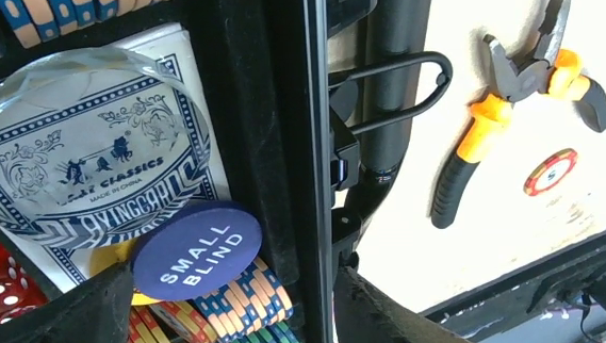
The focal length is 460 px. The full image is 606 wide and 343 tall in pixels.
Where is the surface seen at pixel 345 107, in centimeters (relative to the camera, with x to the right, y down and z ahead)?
(1.4, -2.1, 15.6)

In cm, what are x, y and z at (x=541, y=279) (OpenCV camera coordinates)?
(24.6, 11.3, 49.2)

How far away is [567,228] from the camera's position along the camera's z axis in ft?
1.428

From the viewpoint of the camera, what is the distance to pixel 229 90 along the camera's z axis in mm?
113

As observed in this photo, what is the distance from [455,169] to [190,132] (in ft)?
0.550

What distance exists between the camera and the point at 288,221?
15.3 centimetres

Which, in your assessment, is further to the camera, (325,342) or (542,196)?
(542,196)

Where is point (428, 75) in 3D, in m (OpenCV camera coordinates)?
(0.052, -0.040, 0.200)

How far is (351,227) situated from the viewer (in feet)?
0.573

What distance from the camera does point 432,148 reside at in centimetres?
24.1

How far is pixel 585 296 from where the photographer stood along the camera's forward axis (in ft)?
1.813

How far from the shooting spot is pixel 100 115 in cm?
10.5

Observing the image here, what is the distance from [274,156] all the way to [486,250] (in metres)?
0.302

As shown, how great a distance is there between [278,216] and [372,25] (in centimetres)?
6.7

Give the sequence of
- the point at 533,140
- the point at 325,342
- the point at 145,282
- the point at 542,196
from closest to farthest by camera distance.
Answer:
the point at 145,282 → the point at 325,342 → the point at 533,140 → the point at 542,196

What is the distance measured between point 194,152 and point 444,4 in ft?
0.369

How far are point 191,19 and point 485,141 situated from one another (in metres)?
0.173

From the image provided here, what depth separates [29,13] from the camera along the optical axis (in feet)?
0.238

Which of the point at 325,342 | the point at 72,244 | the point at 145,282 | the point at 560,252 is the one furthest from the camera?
the point at 560,252

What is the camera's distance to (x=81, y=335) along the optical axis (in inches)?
3.70

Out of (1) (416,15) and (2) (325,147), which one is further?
(1) (416,15)
